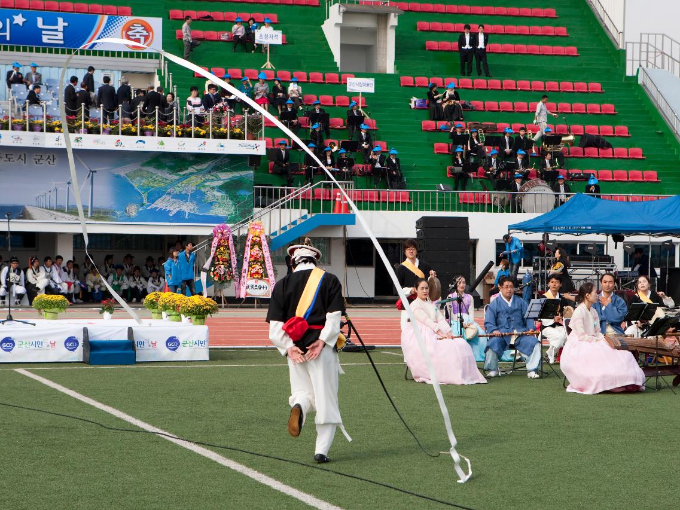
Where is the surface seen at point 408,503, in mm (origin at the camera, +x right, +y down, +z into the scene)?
(430, 1552, 6264)

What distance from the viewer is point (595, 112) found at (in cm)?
3653

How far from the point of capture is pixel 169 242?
32.1m

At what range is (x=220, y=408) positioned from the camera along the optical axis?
34.0ft

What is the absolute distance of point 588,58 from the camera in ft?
131

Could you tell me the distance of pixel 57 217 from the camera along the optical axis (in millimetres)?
27416

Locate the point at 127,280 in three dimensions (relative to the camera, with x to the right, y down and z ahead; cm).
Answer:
(-616, 73, 2900)

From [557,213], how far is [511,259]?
4583 millimetres

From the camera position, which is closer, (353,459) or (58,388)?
(353,459)

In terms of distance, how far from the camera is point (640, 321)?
48.5 ft

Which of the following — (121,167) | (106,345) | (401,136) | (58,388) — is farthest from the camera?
(401,136)

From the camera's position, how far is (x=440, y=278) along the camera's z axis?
2607cm

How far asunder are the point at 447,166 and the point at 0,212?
13.9 metres

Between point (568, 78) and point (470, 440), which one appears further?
point (568, 78)

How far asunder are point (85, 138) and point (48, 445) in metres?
20.3

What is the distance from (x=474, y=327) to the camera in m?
13.6

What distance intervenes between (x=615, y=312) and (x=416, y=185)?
58.6 feet

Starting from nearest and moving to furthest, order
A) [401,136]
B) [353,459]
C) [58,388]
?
[353,459] < [58,388] < [401,136]

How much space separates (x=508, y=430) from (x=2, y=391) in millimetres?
5886

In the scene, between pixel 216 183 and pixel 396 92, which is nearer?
pixel 216 183

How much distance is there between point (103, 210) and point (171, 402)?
59.4ft

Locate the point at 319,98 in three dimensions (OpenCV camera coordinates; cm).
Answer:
(-70, -534, 3431)

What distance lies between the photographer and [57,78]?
1351 inches
